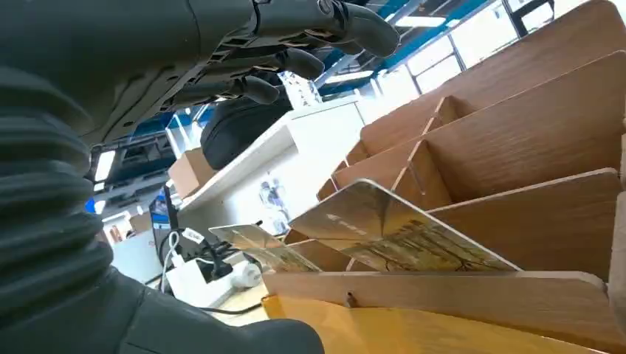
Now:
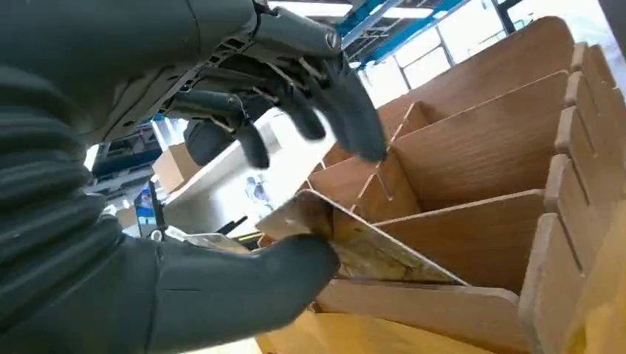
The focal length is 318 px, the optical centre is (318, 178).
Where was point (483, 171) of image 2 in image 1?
[525, 162]
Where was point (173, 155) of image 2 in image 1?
[188, 160]
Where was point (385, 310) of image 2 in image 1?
[434, 301]
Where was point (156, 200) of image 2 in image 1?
[171, 205]
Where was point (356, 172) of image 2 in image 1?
[387, 166]
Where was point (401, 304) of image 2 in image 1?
[454, 294]
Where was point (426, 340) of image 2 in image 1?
[483, 333]
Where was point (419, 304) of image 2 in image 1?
[476, 293]
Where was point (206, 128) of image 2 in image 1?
[223, 131]
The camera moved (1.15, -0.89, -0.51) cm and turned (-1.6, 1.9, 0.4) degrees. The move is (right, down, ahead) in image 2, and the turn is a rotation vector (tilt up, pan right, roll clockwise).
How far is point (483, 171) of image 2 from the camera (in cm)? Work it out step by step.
Match in image 1: (525, 162)
Lens distortion: small
Without the rotation = (525, 162) rotated by (1.6, -1.9, -0.4) degrees = (511, 152)
Disparity in x = 511 − 483 = 28 px
Pixels from centre = 511 − 318 = 193 px
Depth = (focal length × move right − pixels from centre × move ahead) ÷ disparity = (318 × 1.15 − 193 × (-0.51)) ÷ 28 = (365.7 − (-98.43)) ÷ 28 = 464.13 ÷ 28 = 16.6 cm
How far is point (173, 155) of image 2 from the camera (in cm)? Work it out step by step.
Match in image 1: (188, 160)
Lens distortion: small
Without the rotation = (188, 160) rotated by (1.6, -1.9, -0.4) degrees = (175, 152)
Disparity in y = 152 − 155 = -3 px, too small to triangulate
Depth by eye ≈ 88.8 cm
